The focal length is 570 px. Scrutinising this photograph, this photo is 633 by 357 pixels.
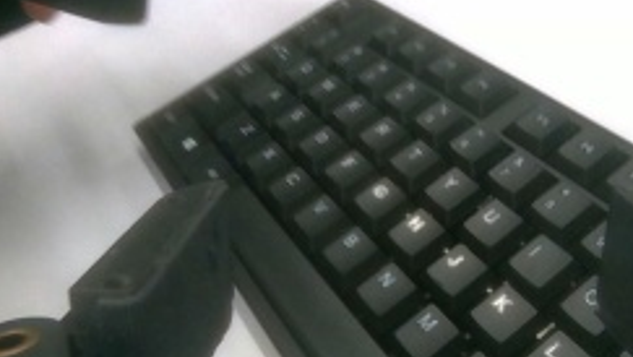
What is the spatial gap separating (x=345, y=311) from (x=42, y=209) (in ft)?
0.54

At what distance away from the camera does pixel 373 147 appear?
7.98 inches

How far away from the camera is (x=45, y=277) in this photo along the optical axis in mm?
235

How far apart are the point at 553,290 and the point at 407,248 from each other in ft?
0.14

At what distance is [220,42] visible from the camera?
12.56 inches

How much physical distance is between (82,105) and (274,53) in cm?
11.8

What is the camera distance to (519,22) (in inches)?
10.37

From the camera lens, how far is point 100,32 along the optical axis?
1.184 feet

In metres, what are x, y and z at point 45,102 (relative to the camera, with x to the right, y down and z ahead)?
(-0.148, -0.042, 0.323)

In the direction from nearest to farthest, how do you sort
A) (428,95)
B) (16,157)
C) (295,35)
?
1. (428,95)
2. (295,35)
3. (16,157)

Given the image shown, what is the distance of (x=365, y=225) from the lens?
0.18m

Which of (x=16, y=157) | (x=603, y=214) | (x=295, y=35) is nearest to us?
(x=603, y=214)

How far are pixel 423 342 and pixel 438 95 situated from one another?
0.10 metres

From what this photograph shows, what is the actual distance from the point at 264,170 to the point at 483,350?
103 mm

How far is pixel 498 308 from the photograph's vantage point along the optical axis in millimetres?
150

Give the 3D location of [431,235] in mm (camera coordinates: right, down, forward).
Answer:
(35, 18, 171)

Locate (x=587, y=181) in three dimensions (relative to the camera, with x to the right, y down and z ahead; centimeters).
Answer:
(8.4, 0.1, 16.9)

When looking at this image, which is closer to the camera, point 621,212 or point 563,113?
point 621,212

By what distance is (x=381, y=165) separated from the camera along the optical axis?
200 mm

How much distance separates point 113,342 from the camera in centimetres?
6.8

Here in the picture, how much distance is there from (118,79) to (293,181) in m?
0.16

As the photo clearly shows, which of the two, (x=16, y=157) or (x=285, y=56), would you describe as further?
(x=16, y=157)

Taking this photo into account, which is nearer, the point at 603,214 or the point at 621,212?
the point at 621,212
